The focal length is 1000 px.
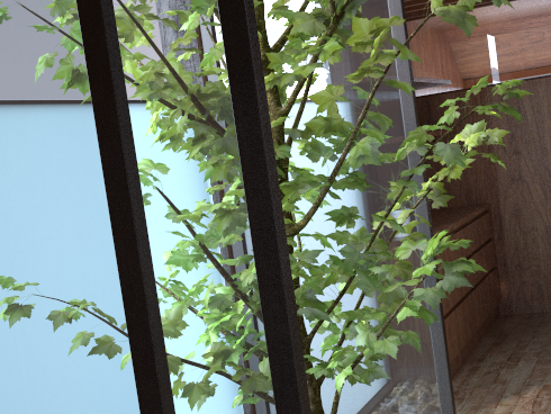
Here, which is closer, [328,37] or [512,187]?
[328,37]

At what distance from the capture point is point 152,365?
164cm

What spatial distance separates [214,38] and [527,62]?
17.8ft

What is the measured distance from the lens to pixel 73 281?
66.9 inches

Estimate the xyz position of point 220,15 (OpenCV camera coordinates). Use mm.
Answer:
(-87, -303, 1589)

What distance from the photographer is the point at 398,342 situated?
2.37 metres

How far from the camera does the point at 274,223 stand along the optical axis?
159 cm

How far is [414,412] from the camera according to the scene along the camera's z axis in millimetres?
3672

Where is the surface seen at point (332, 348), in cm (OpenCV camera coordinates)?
(14, 35, 250)

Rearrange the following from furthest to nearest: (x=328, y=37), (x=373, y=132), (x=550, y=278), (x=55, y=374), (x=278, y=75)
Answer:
1. (x=550, y=278)
2. (x=278, y=75)
3. (x=328, y=37)
4. (x=373, y=132)
5. (x=55, y=374)

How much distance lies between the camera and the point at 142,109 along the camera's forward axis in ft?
5.49

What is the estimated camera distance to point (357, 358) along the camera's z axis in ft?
8.32

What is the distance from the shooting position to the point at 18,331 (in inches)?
68.9

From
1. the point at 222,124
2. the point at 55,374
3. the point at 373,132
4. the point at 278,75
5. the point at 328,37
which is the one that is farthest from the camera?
the point at 278,75

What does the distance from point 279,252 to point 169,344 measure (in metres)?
0.27

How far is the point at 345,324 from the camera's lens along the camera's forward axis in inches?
109

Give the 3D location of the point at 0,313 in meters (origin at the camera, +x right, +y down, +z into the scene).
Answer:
(-0.49, 0.19, 1.76)

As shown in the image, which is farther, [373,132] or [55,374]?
[373,132]

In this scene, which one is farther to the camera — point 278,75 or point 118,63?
point 278,75

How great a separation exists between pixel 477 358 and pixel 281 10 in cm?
349

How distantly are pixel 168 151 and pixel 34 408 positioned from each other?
0.53 m

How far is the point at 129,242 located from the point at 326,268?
42.2 inches
